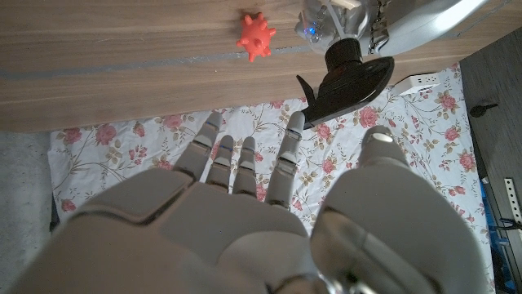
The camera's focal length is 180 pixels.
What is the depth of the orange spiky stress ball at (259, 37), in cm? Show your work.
Actual size: about 4.7 cm
Edges: (242, 34), (269, 40)
Size in the image = sqrt((269 - 242)^2 + (40 - 34)^2) = 28 px
Distance = focal length * actual size / size in the image = 180 * 4.7 / 28 = 30.2 cm
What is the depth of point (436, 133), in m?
0.779
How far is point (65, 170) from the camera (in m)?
0.547
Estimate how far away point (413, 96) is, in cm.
78.1
